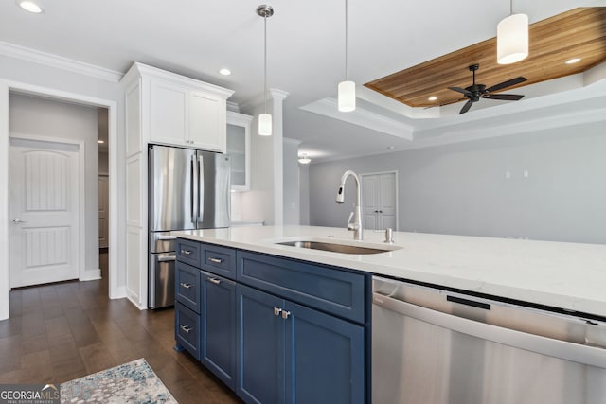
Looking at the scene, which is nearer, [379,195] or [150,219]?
[150,219]

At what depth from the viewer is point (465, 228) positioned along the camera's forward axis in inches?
265

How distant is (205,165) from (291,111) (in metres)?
1.92

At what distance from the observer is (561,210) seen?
216 inches

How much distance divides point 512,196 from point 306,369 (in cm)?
643

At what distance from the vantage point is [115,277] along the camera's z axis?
11.6 ft

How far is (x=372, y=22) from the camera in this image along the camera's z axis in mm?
2559

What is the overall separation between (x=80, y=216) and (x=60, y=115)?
143 centimetres

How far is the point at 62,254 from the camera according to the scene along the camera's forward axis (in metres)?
4.28

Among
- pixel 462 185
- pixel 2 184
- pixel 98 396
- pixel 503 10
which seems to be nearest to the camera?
pixel 98 396

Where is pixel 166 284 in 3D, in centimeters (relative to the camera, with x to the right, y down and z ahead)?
(-145, 87, 322)

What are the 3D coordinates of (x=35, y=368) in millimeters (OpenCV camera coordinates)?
(-1766, 1100, 2006)

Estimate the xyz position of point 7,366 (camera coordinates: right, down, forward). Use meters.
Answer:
(-1.96, 1.09, 2.02)

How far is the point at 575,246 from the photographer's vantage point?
142 cm

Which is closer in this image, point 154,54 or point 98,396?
point 98,396

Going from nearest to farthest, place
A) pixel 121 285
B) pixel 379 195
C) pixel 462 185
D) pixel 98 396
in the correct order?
pixel 98 396, pixel 121 285, pixel 462 185, pixel 379 195

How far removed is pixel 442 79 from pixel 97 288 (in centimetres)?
548

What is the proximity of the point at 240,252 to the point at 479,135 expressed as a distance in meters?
6.63

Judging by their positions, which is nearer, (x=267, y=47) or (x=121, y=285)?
(x=267, y=47)

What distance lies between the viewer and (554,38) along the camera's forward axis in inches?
125

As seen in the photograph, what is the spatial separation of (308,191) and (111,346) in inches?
328

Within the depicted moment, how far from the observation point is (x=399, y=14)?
245 cm

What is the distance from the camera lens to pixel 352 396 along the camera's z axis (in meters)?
1.06
